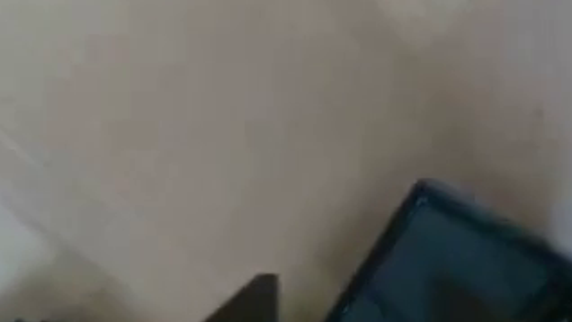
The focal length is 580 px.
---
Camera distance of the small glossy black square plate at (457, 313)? 87 mm.
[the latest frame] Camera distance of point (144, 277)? 145 mm.
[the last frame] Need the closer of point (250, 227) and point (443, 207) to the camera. Point (443, 207).
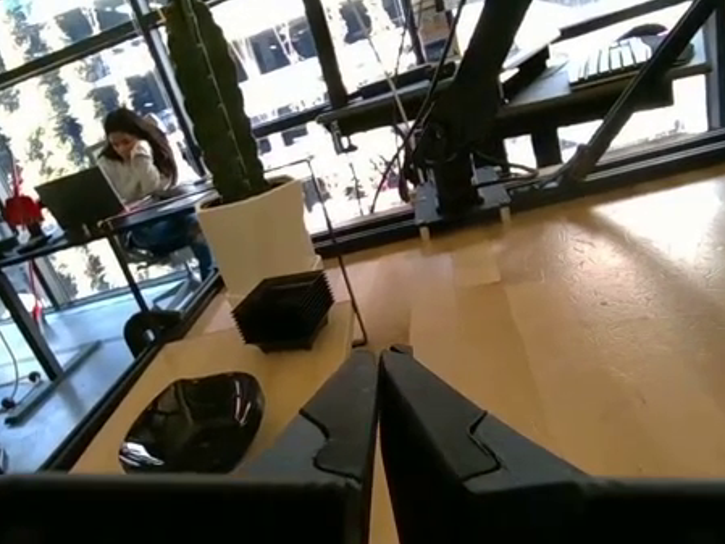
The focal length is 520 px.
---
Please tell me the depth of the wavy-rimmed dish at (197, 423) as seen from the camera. 328 mm.
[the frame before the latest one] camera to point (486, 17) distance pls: 123 mm.
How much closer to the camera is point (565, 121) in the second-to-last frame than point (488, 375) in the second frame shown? 273 mm.
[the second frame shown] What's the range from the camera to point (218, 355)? 456 mm.
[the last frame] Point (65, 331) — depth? 3357 mm.
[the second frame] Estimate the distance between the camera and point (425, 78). 1235 mm.
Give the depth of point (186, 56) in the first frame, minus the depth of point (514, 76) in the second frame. -1088 mm.
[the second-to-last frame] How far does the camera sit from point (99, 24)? 125 mm.
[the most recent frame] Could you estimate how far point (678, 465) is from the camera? 284 mm.
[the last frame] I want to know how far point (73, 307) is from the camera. 3677 mm.
